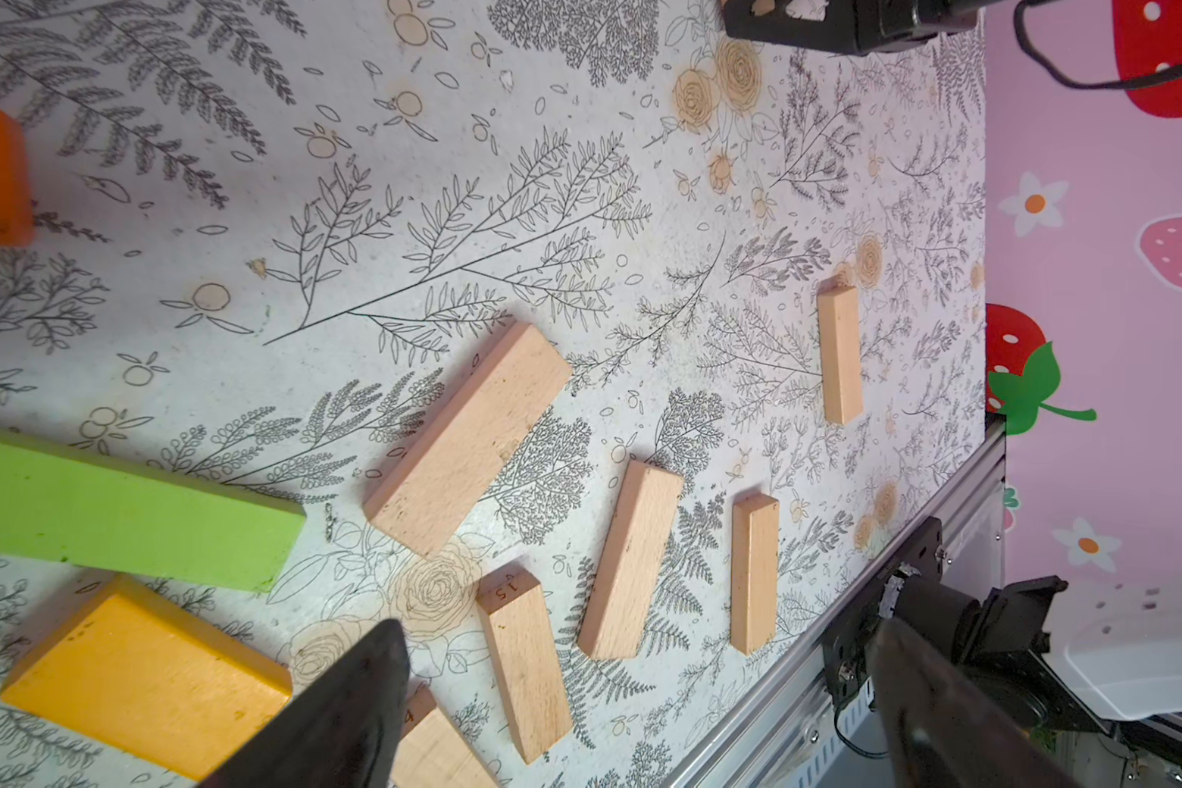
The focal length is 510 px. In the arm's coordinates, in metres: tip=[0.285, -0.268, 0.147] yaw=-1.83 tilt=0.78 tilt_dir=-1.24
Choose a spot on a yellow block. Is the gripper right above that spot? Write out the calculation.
Yellow block: pixel (136, 676)
Spot straight below the gripper: (439, 479)
Offset right in the picture ≈ -0.083 m
Offset up in the picture ≈ -0.038 m
Picture right, in the arm's axes = (cos(yaw), sin(yaw)) = (cos(-1.83), sin(-1.83)) = (-0.256, -0.967)
Picture up, in the arm's axes = (-sin(yaw), cos(yaw)) = (0.967, -0.256)
Move = offset right × picture right + offset up × picture up = -0.083 × (-0.256, -0.967) + (-0.038) × (0.967, -0.256) = (-0.015, 0.090) m
Target = tip + move = (0.285, -0.268) + (-0.015, 0.090) = (0.270, -0.178) m
Length of the move = √((-0.015)² + 0.090²) = 0.091 m
Lined up (within 0.02 m)? 0.091 ≥ 0.02, so no
